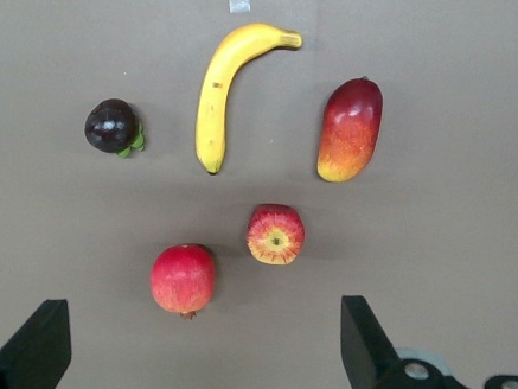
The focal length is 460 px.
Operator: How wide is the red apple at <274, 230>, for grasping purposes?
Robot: approx. 6.3 cm
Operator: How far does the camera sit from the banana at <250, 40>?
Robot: approx. 51.1 cm
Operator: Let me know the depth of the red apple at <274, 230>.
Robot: approx. 50.6 cm
